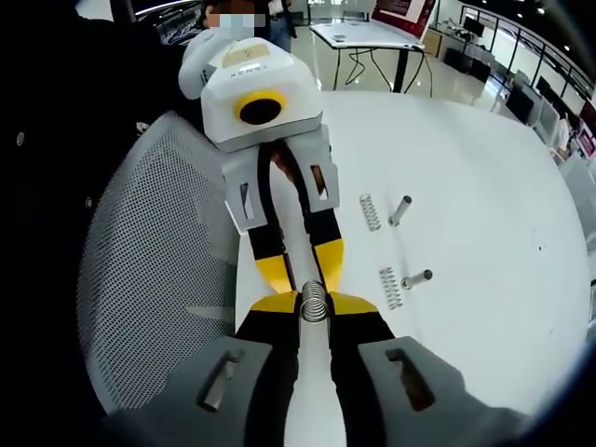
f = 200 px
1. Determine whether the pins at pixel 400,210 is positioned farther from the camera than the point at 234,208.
yes
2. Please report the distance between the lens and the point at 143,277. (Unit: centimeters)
14 cm.
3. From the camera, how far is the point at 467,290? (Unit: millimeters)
The point at 467,290 sits about 194 mm away.
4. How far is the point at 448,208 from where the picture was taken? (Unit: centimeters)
I'd say 27 cm.
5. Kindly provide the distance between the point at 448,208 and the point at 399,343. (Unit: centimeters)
They're about 30 cm apart.
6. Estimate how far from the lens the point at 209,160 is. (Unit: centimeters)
About 26 cm.
